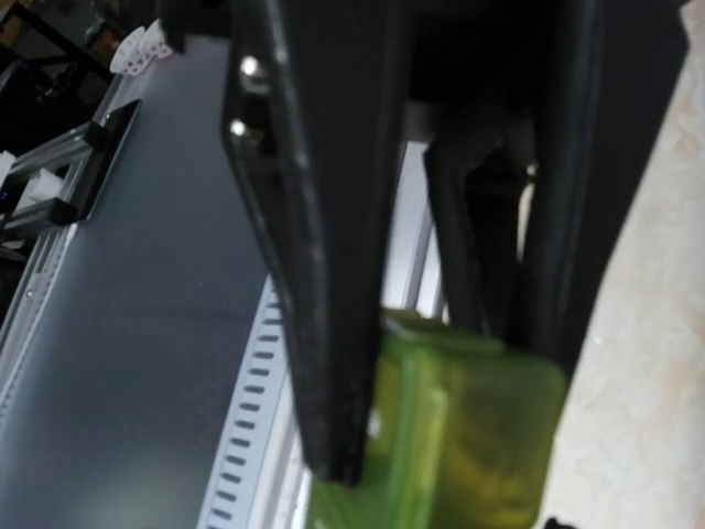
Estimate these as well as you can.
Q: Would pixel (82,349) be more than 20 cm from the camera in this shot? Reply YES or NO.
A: YES
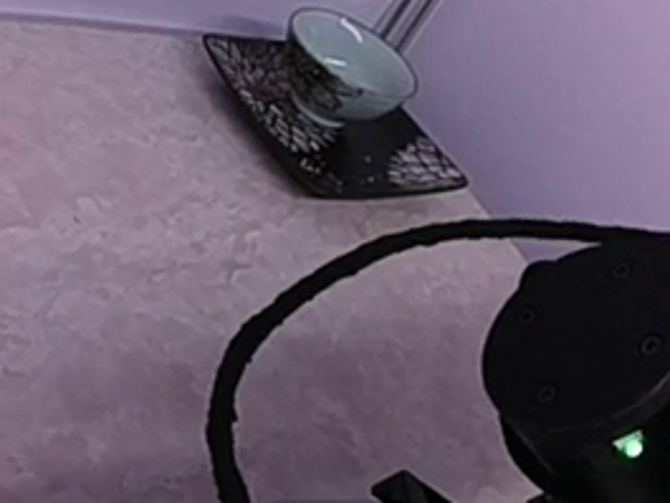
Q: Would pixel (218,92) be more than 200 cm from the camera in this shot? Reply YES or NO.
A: NO
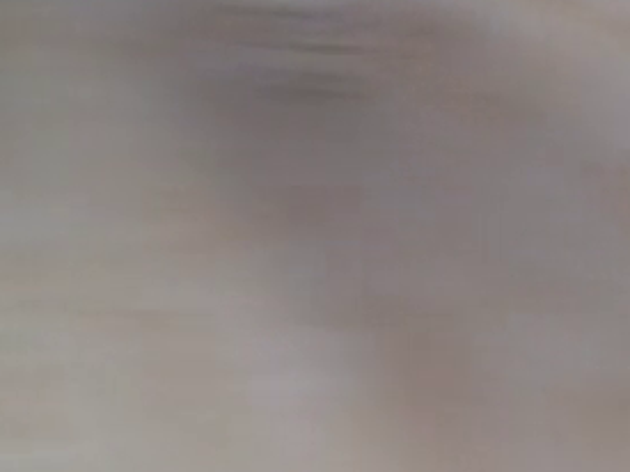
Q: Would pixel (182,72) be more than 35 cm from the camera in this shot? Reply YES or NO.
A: YES
